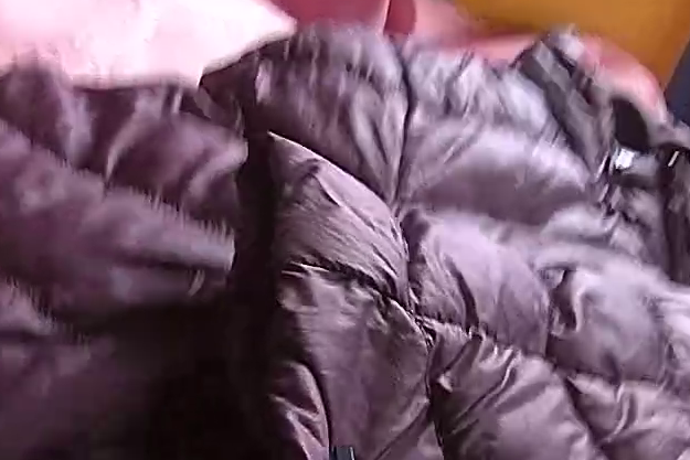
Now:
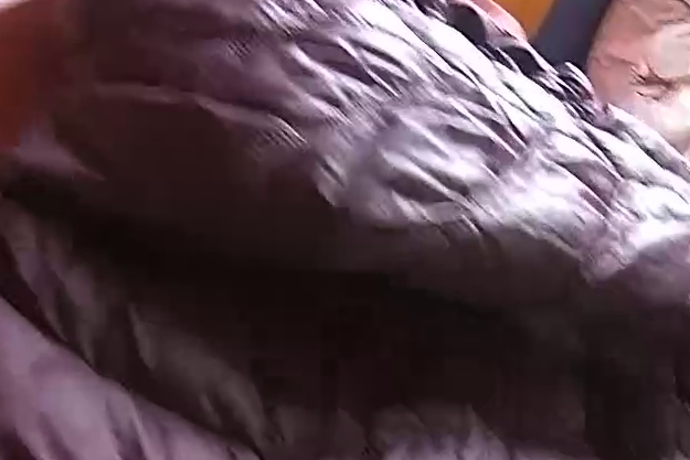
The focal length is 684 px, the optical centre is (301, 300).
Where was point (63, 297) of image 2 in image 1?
out of view
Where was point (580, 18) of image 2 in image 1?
out of view
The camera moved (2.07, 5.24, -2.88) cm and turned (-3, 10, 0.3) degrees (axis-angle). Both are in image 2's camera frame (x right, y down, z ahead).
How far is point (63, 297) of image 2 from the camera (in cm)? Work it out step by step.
Match in image 1: out of view, so can't triangulate
Depth by eye ≈ 16.0 cm
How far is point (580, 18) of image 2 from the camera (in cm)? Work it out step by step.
Match in image 1: out of view, so can't triangulate
Depth by eye ≈ 99.7 cm
